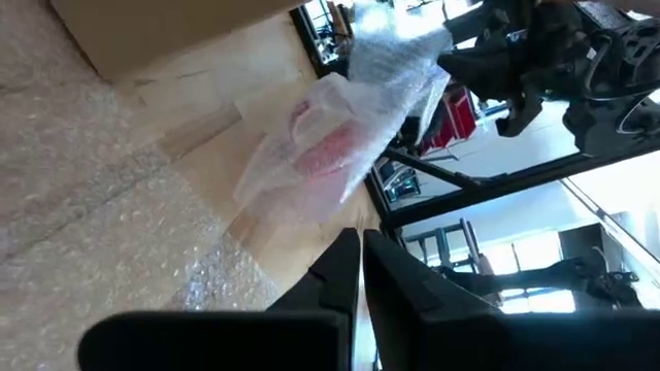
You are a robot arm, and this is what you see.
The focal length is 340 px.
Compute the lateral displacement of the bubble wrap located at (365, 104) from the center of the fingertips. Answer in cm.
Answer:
right by 2.3 centimetres
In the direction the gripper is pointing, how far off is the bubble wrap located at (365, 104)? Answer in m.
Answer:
0.254 metres
